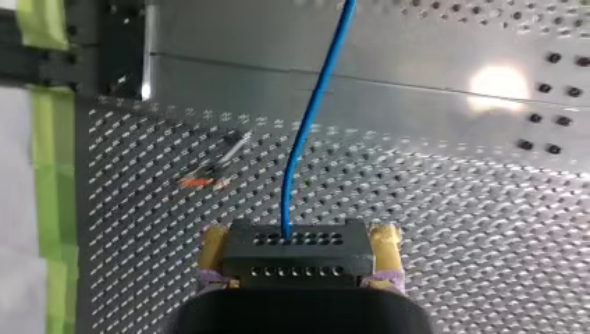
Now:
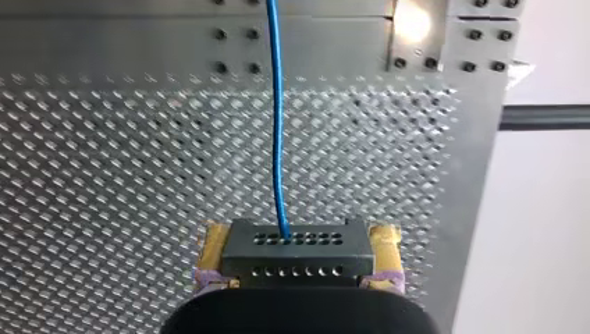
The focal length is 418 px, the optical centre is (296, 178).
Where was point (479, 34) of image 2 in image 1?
out of view
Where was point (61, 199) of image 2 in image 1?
hidden
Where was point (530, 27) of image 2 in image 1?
out of view
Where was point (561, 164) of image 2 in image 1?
out of view
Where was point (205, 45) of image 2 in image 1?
[518, 126]
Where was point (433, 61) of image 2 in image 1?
out of view
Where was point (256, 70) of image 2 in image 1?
[557, 153]
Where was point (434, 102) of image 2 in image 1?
out of view
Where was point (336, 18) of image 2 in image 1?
out of view
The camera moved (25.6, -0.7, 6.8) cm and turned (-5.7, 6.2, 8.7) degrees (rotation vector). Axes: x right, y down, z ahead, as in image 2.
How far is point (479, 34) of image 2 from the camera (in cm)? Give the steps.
Match in image 1: out of view, so can't triangulate
Depth ≈ 40.2 cm
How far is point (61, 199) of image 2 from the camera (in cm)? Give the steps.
Match in image 1: hidden, so can't triangulate
Depth ≈ 43.7 cm
